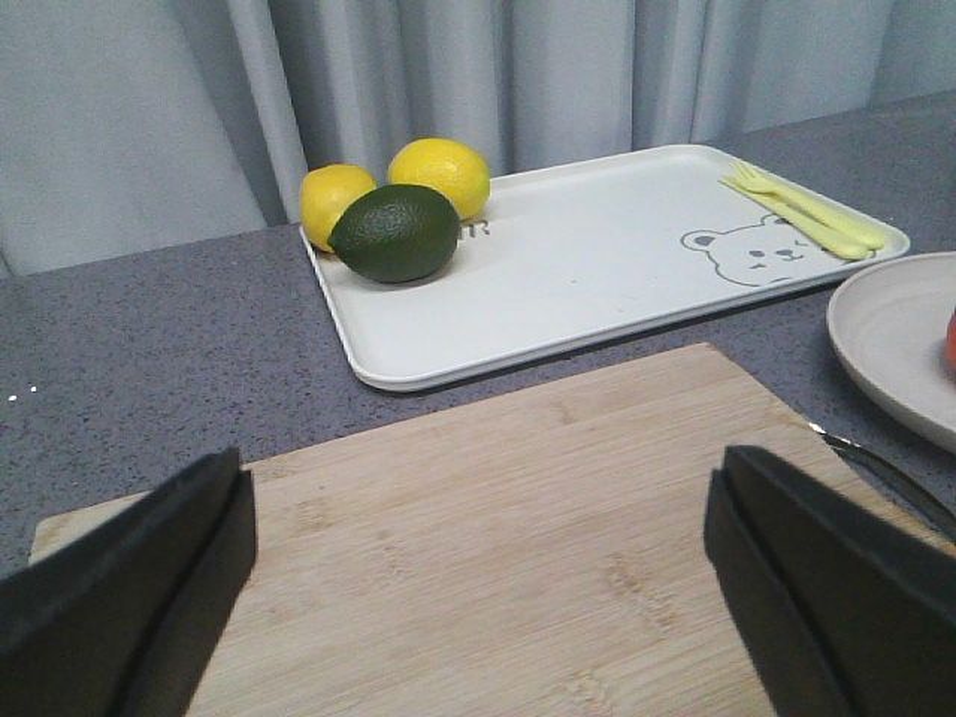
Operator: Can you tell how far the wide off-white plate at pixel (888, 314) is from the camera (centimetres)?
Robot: About 42.1 centimetres
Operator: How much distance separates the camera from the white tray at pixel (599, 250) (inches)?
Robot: About 20.8 inches
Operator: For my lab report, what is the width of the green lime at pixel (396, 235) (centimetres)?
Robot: About 8.2 centimetres
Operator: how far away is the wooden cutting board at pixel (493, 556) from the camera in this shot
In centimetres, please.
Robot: About 27.8 centimetres
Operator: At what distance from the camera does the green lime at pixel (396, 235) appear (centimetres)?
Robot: About 46.3 centimetres
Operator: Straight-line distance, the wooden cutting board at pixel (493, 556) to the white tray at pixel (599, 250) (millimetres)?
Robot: About 299 millimetres
